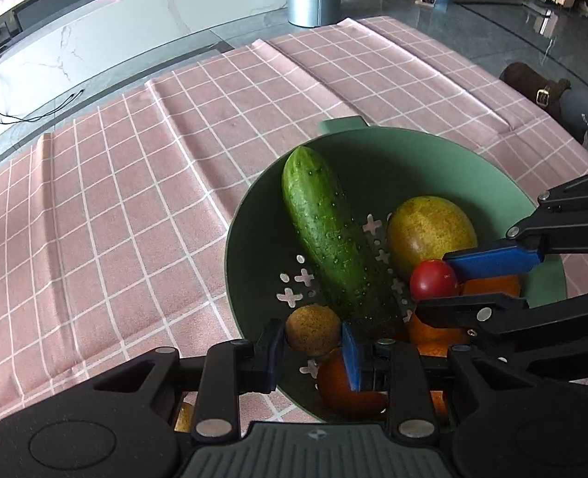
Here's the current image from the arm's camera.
the brown kiwi at x=313, y=330 distance to camera = 145 millimetres
the red tomato at x=434, y=280 distance to camera = 163 millimetres
the yellow-green mango at x=430, y=231 distance to camera = 201 millimetres
